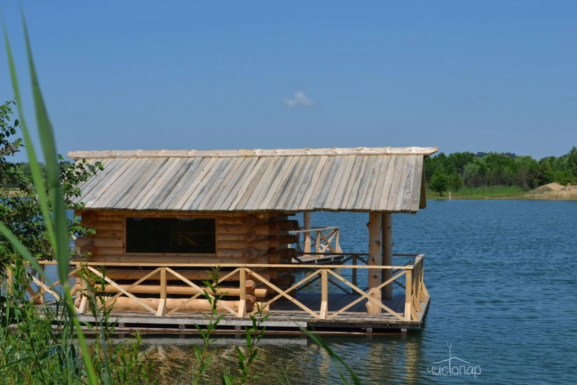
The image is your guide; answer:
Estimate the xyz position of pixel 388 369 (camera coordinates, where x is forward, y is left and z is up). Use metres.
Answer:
(10.69, -1.59, -2.80)

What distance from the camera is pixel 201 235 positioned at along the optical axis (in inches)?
520

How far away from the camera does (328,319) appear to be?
40.3 ft

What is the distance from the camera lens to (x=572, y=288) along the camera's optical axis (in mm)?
20016

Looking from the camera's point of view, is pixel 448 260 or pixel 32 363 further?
pixel 448 260

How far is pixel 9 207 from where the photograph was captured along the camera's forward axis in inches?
322

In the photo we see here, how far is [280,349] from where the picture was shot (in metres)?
11.8

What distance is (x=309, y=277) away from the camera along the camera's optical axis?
12445 millimetres

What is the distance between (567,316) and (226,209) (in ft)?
28.4

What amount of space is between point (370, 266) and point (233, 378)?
8.12m

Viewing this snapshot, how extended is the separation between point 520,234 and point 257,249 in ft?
101

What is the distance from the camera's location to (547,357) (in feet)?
38.7

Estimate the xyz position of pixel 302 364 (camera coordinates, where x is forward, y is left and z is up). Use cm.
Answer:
(1104, -23, -282)

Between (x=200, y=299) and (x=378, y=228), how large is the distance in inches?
146

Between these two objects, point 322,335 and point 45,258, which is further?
point 322,335

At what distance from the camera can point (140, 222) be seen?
13453 millimetres

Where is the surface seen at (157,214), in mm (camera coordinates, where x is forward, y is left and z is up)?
(12977, 2522, -421)

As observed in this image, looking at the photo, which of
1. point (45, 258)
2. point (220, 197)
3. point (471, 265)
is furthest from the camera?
point (471, 265)

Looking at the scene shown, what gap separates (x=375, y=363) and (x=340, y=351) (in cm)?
90

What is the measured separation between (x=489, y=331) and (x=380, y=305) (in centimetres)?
299

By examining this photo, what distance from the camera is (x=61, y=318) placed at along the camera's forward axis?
5266mm

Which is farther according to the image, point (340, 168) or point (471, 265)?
point (471, 265)

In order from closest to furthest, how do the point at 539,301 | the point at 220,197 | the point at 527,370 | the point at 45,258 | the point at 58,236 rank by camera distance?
the point at 58,236, the point at 45,258, the point at 527,370, the point at 220,197, the point at 539,301
